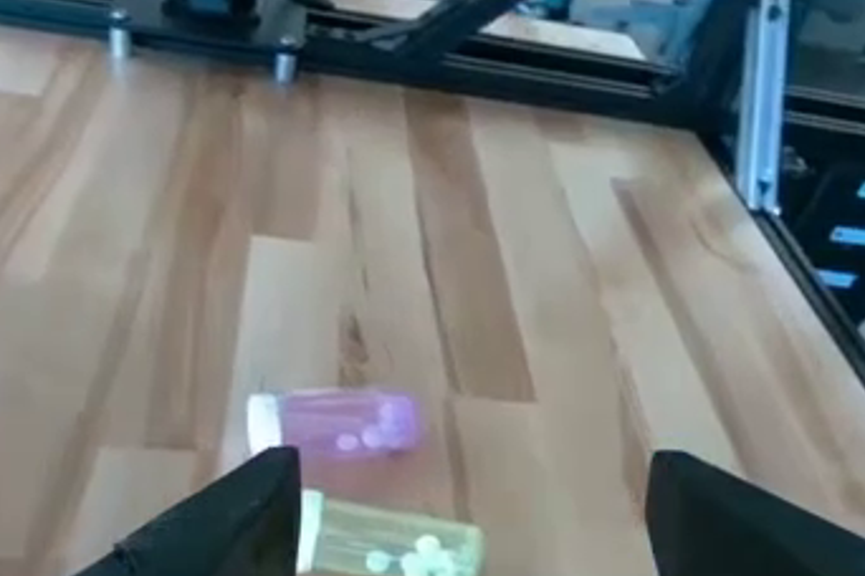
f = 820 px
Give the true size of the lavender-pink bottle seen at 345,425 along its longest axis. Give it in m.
0.065 meters.
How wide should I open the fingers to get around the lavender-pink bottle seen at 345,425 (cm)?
2.6 centimeters.
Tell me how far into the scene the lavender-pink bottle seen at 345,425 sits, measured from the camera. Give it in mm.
311 millimeters.
